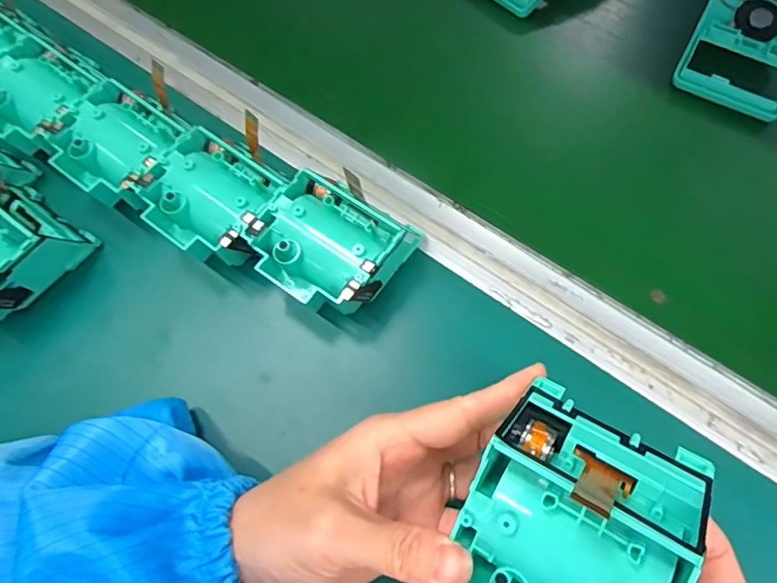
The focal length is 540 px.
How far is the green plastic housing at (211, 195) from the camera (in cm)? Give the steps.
Edge pixels: (143, 186), (247, 260)
Real size ≈ 7.7 cm
Size in the image = √((247 − 143)² + (260 − 186)²) = 128 px
Depth = focal length × real size ÷ size in the image = 540 × 7.7 ÷ 128 = 32.5 cm
